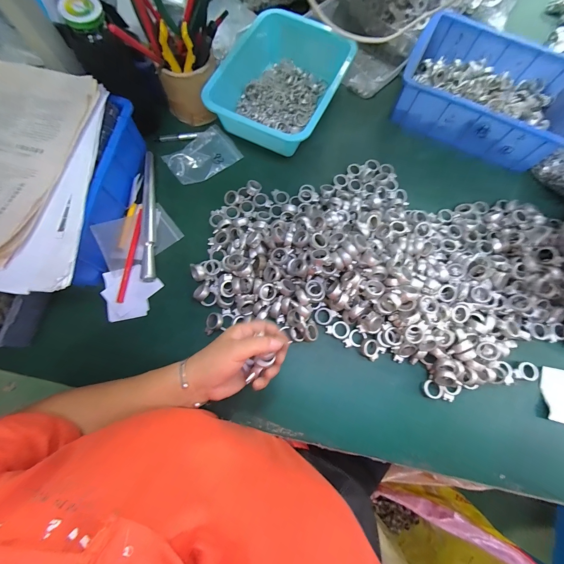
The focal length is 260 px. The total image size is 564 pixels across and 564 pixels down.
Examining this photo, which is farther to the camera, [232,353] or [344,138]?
[344,138]

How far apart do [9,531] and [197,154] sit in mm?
482

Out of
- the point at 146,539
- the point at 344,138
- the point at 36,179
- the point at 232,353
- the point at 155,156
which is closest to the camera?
the point at 146,539

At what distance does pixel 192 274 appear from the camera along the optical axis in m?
0.402

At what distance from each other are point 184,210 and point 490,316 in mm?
508

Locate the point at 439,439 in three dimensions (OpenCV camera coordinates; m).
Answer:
(0.216, 0.215, 0.351)

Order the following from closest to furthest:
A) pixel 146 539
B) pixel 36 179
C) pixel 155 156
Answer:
pixel 146 539, pixel 36 179, pixel 155 156

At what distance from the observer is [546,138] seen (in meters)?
0.415

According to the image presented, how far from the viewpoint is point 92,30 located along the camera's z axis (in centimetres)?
33.1

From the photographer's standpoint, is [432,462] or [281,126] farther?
[281,126]

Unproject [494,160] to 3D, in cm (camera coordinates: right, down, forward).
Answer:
(40.3, -23.0, 48.7)

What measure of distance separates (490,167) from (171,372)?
2.164 ft

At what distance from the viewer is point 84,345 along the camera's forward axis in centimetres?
40.7

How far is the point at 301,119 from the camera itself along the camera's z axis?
482 mm

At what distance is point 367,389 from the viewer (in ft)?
1.215

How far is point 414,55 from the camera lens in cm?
44.2

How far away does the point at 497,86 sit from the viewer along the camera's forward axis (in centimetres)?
47.8

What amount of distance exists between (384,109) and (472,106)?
0.167 m

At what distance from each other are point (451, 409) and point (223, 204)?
47.2 centimetres

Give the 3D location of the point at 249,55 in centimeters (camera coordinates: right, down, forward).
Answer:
(-6.1, -42.2, 47.9)

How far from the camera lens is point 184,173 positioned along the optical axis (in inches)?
17.97

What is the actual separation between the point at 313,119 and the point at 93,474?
49.3 cm

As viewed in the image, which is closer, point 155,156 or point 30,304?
point 30,304
